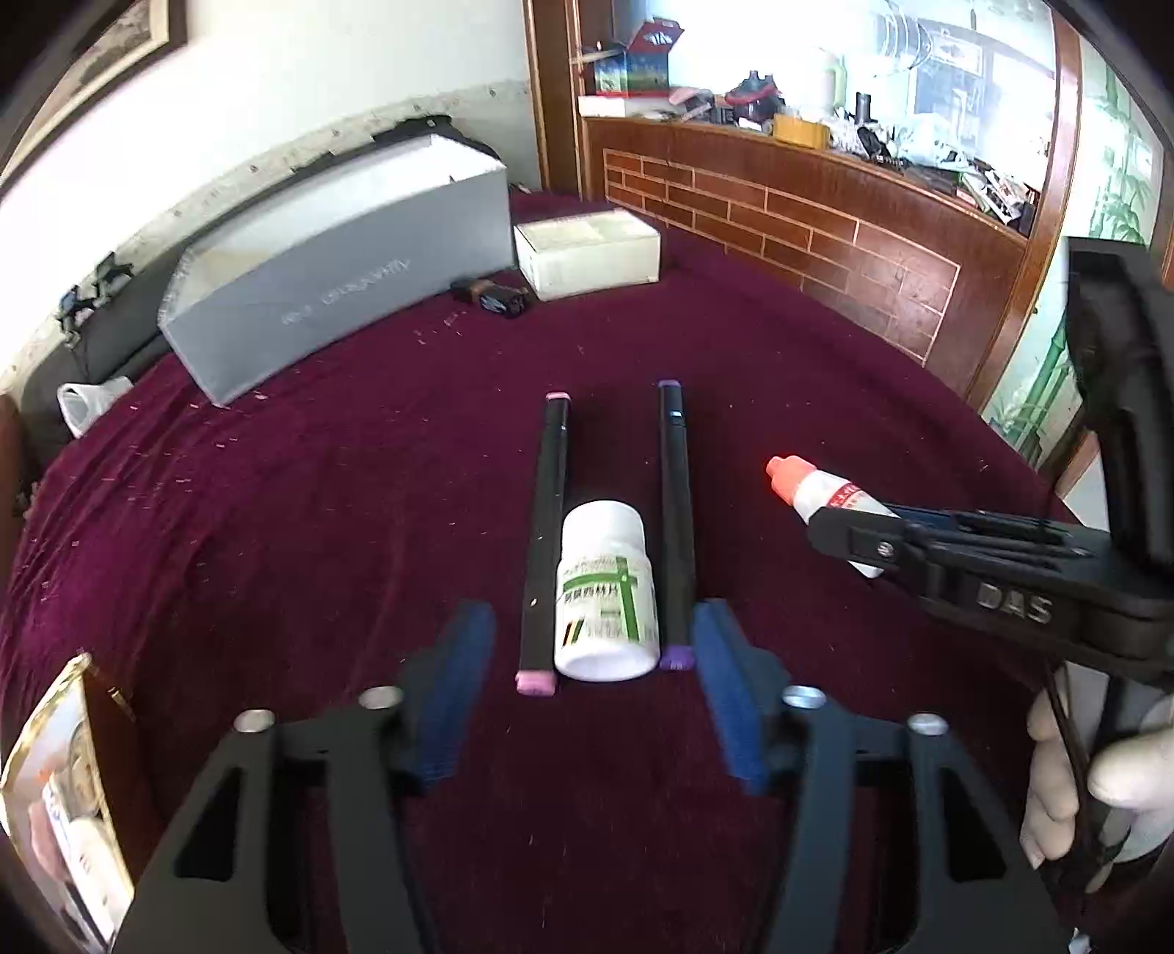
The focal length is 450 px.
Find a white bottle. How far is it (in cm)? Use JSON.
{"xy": [605, 610], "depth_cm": 13.8}
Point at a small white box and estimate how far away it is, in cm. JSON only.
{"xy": [601, 249], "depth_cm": 30.4}
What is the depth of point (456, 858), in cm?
11.1
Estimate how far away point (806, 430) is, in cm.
22.4
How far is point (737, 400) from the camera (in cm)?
24.1
